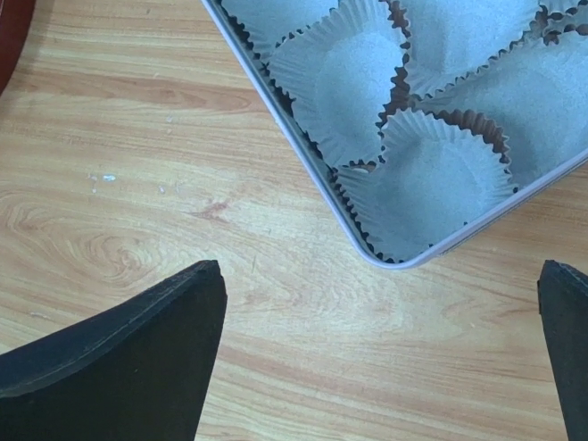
> The point at 521,120 — depth?
around 242 mm
> How far are the point at 376,82 and the point at 466,173 from each other?
around 60 mm
> Say which is nearer to the lens: the point at 542,82 or the point at 78,51.
the point at 542,82
